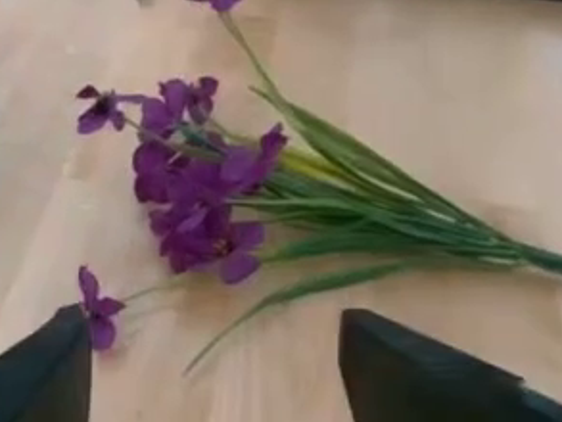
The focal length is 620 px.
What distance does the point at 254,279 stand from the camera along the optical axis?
0.277 meters

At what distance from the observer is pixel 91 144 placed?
1.038ft

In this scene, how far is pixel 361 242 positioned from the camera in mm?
296

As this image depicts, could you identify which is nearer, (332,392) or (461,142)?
(332,392)

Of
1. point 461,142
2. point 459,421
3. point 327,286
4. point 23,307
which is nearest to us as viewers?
point 459,421

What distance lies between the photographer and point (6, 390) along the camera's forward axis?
68mm

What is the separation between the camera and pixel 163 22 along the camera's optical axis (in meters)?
0.396

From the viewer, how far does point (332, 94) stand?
14.60 inches

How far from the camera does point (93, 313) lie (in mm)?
248

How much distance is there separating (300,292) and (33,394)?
0.692 ft

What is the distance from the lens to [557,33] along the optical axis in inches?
17.38

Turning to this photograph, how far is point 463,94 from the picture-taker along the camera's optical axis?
38.6cm

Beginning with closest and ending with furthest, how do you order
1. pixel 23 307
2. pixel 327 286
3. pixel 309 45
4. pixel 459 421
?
pixel 459 421
pixel 23 307
pixel 327 286
pixel 309 45

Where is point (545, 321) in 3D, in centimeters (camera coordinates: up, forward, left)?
(-4.8, 28.7, -11.0)

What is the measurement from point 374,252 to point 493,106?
0.138 meters

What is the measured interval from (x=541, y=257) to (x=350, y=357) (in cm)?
22.5

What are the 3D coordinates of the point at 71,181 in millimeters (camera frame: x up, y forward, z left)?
(15, 298, 104)

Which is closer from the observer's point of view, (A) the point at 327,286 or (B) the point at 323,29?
(A) the point at 327,286

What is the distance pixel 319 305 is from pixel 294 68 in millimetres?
167

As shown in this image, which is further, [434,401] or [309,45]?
[309,45]

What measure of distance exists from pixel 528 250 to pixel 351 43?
17.3 cm

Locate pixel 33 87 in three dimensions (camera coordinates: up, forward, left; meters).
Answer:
(0.071, 0.340, 0.141)

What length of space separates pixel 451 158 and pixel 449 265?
0.237ft
